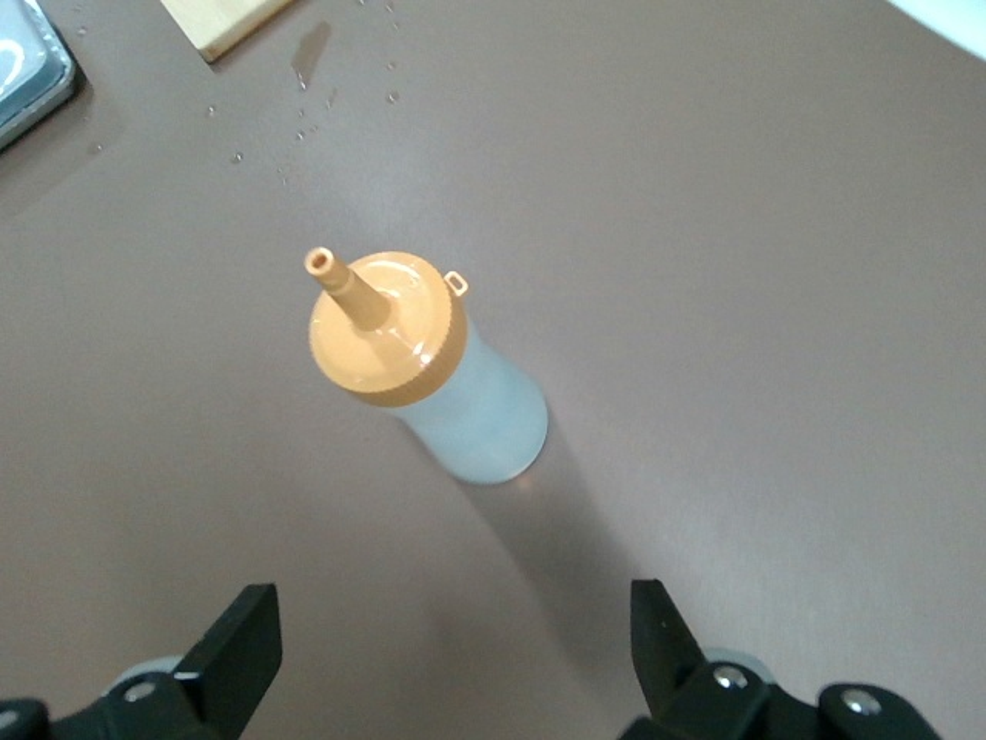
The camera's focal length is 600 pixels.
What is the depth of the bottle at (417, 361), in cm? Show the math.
Actual size ≈ 4.6 cm
Edges: (383, 407), (462, 303)
Apparent size = √((462 − 383)² + (407 − 303)²) = 131 px
Depth = focal length × actual size / apparent size = 600 × 4.6 / 131 = 21.1 cm
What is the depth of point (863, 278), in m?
0.324
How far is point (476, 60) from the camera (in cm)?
43.9
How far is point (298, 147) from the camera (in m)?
0.453
